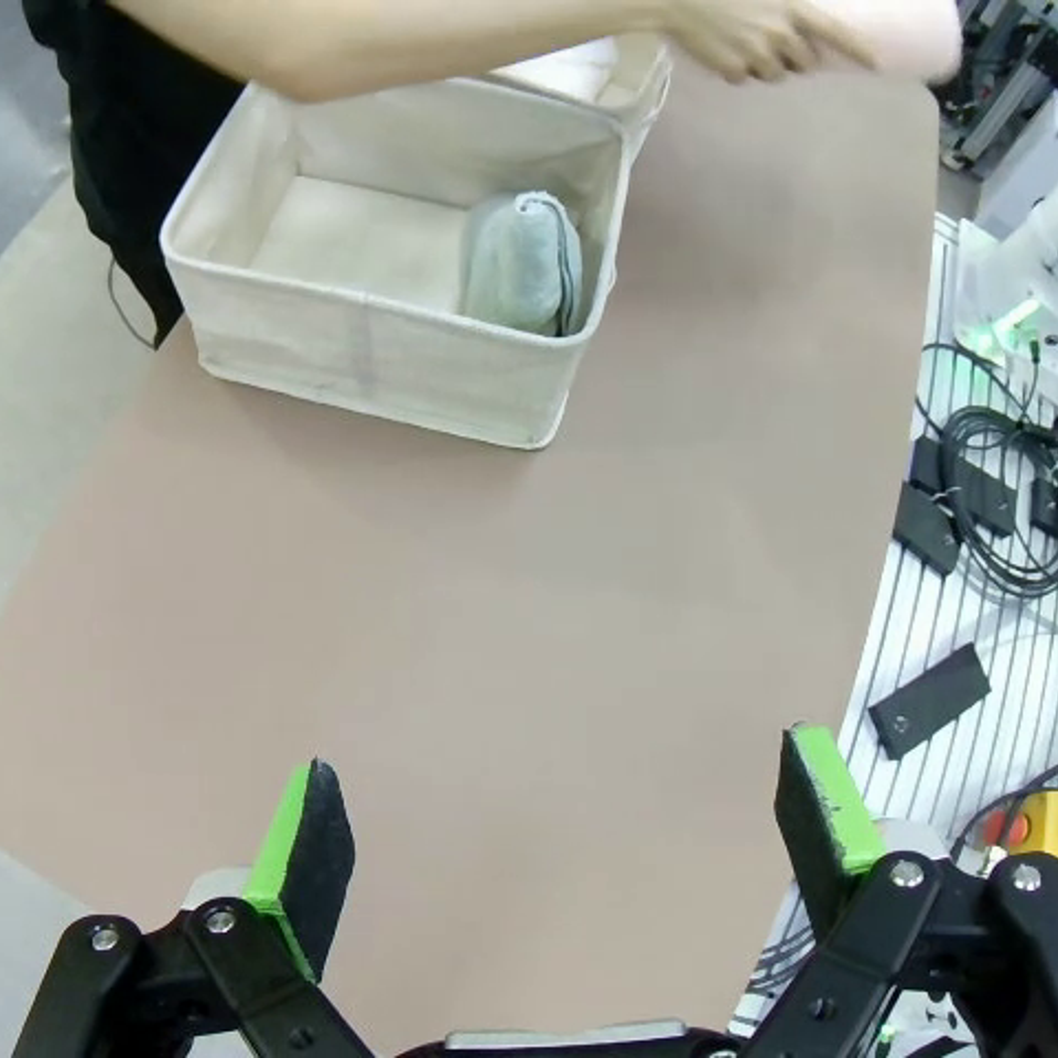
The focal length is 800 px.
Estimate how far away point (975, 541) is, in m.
0.741
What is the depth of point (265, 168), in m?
0.569
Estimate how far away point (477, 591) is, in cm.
55.1
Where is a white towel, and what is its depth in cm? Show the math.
Position in the image: (521, 285)
Endpoints: (463, 264), (580, 264)
Size in pixels = 580 - 463 = 117 px
Actual size ≈ 7.6 cm
Depth = focal length * actual size / size in pixels = 800 * 7.6 / 117 = 52.0 cm
